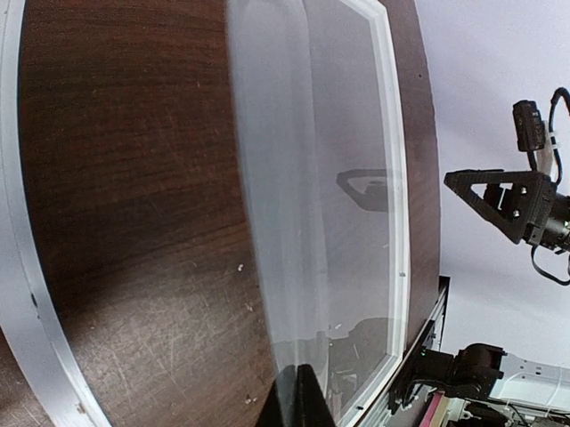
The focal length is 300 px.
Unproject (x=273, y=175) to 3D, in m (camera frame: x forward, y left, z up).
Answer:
(0.173, 0.011, 0.027)

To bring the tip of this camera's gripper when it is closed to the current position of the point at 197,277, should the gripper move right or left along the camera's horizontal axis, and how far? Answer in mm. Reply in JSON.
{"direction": "left", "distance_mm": 47}

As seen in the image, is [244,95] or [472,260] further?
[472,260]

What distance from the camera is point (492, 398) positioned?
32.6 centimetres

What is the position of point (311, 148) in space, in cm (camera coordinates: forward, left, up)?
(19.8, -1.3, 5.0)

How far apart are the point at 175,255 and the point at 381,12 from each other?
0.319m

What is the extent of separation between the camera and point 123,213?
10.8 centimetres

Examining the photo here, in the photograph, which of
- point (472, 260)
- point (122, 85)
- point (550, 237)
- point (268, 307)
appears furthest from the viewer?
point (472, 260)

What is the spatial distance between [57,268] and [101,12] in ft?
0.344

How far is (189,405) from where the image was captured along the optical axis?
13.2 cm

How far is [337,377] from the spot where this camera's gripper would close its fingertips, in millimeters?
183

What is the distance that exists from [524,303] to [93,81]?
28.44 inches

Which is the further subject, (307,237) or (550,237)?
(550,237)

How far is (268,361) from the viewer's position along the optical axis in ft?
0.583

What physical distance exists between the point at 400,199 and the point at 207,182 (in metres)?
0.233

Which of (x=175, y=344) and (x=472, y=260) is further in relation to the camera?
(x=472, y=260)

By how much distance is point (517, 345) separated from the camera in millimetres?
508

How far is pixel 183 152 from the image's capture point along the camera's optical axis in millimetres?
127

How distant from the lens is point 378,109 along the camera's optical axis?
0.912 feet

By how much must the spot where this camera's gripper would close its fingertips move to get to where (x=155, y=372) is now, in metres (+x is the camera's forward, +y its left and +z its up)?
(0.026, 0.065, -0.017)

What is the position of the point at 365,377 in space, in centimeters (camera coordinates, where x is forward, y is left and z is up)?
(29.7, -8.1, -17.3)

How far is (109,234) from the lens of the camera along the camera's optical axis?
103 mm

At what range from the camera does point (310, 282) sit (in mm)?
206

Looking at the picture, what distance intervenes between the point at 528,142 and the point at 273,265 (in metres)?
0.276

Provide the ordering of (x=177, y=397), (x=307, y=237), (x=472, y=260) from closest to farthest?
(x=177, y=397)
(x=307, y=237)
(x=472, y=260)

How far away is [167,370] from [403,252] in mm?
273

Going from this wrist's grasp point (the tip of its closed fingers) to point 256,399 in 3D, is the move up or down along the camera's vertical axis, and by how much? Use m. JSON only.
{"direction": "down", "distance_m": 0.063}
